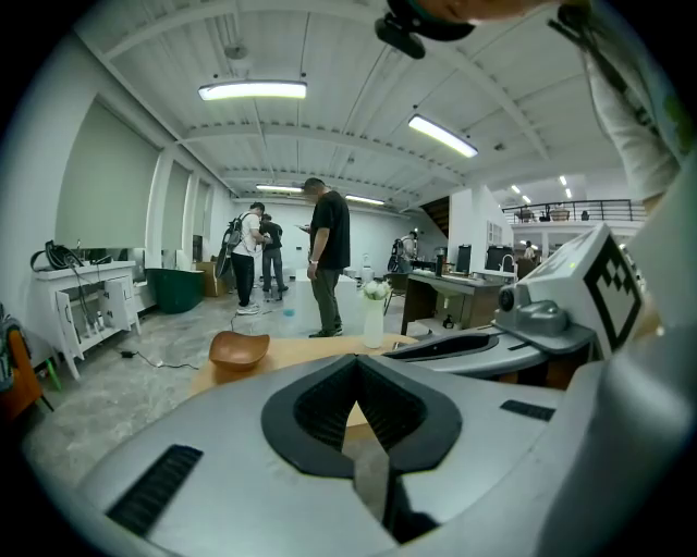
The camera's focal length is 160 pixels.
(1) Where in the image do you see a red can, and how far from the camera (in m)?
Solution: I don't see the red can anywhere in the frame.
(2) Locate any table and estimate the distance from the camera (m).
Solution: <284, 350>, 0.65 m
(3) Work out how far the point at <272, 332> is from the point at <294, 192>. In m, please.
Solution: My estimate is 3.96 m.
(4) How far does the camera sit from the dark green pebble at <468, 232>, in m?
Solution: No dark green pebble in view, so I can't say.
